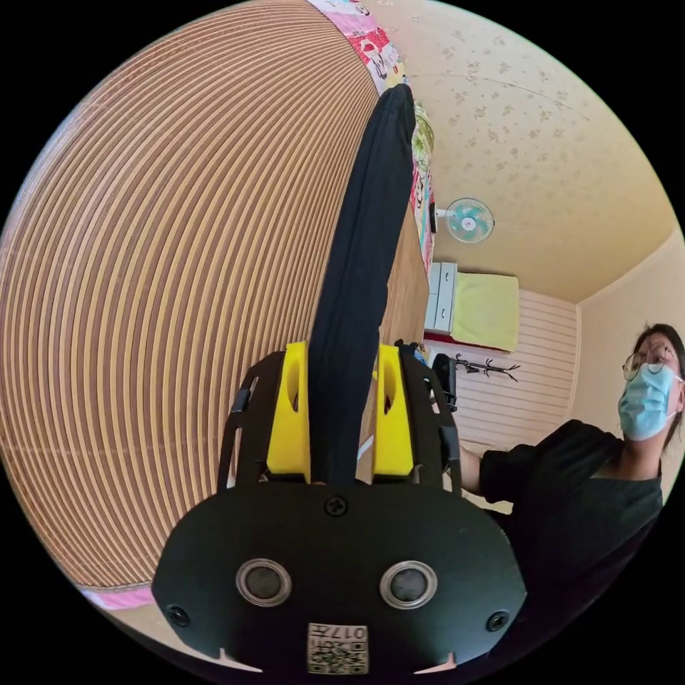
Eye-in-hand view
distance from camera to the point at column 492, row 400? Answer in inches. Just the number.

108.4

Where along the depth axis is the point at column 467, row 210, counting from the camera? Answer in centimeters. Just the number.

120.7

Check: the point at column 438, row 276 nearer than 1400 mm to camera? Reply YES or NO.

NO

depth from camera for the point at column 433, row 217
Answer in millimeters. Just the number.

1382

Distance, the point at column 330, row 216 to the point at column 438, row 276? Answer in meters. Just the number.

2.930

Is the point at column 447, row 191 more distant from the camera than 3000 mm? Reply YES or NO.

NO

